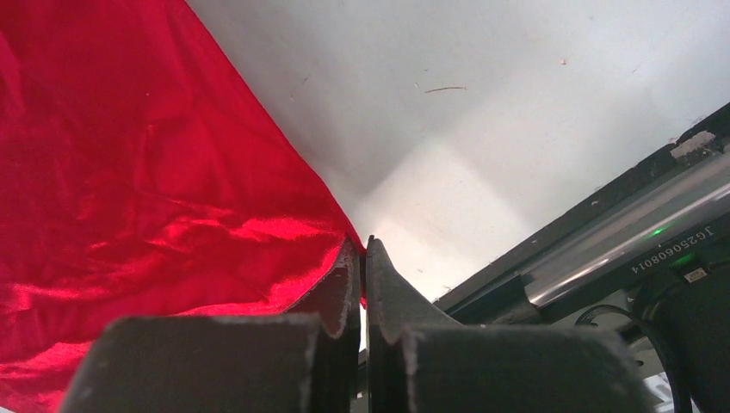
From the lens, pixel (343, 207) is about 18 cm away.
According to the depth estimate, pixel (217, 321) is 3 cm from the camera.
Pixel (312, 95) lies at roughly 15 cm from the camera.
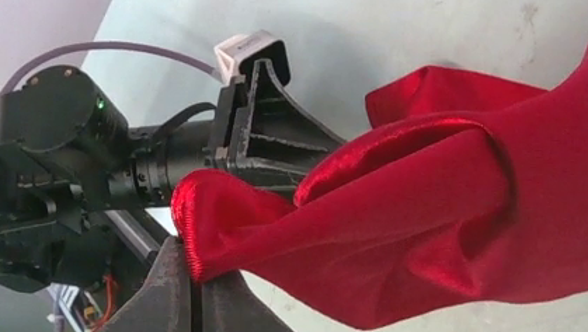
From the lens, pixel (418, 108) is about 41 cm away.
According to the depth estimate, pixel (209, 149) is 36 cm from the camera.
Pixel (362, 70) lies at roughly 46 cm from the camera.
